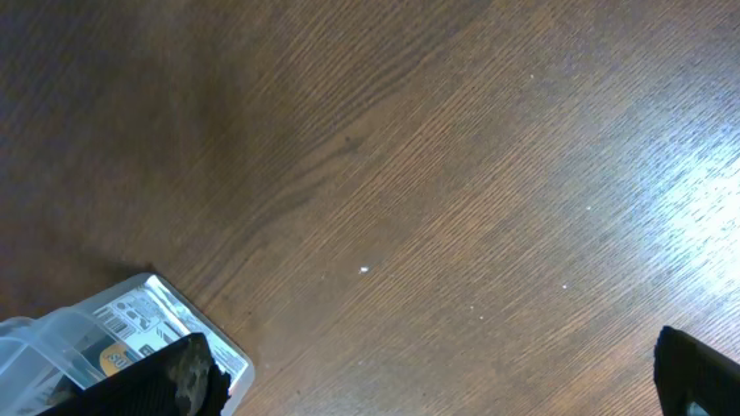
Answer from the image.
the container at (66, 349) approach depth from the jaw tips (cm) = 9.1
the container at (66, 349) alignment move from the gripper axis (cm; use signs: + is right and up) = (-17.9, -8.6)
